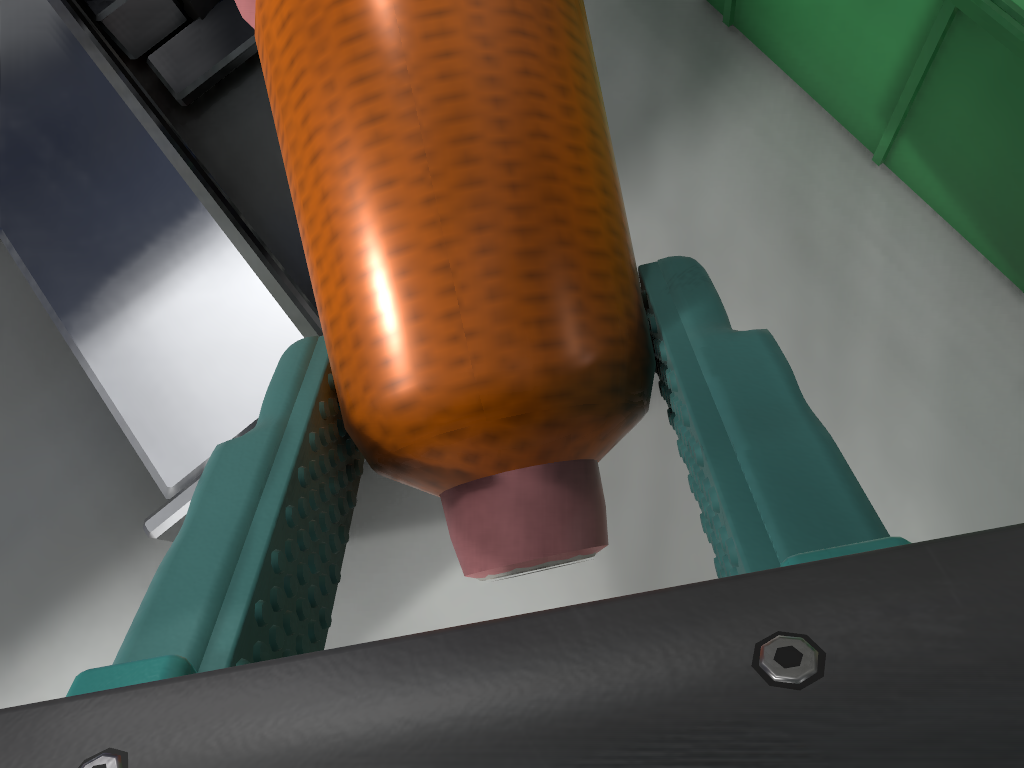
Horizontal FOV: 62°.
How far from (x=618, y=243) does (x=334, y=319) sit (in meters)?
0.045

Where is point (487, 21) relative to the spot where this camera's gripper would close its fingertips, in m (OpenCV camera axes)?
(-0.001, -0.047, -0.027)

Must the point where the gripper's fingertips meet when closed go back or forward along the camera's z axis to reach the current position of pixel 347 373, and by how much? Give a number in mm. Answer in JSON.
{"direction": "back", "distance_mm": 25}

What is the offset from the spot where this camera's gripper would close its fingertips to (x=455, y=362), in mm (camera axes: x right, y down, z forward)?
(-5, 4, -37)

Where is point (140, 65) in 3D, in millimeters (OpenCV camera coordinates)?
(-142, -121, 326)

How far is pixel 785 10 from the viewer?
0.846 ft

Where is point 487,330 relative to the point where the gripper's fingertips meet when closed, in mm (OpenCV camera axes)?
(-1, -1, -37)

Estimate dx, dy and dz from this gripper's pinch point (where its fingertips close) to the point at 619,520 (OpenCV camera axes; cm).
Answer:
(3.4, 4.7, 9.8)

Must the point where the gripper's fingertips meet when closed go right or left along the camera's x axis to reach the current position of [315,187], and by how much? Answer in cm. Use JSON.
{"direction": "left", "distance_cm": 2.8}

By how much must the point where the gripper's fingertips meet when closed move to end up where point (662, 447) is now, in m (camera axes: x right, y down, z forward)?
(0.047, 0.026, 0.102)

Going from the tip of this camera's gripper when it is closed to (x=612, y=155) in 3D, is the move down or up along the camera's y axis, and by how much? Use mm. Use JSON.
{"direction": "up", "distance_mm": 31}

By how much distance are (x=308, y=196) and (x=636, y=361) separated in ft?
0.185

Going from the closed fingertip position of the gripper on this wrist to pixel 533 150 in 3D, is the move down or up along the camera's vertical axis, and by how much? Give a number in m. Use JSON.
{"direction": "up", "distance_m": 0.027}

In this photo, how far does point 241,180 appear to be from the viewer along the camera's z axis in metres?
0.304

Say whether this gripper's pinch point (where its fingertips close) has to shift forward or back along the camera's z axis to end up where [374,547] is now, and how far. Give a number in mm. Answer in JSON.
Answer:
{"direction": "forward", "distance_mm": 107}

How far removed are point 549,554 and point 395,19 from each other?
80mm

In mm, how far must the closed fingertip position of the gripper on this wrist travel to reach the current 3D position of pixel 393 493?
123

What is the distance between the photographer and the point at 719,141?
0.914ft

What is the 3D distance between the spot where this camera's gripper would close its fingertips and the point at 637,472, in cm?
11.3

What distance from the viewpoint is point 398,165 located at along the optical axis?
12.1cm
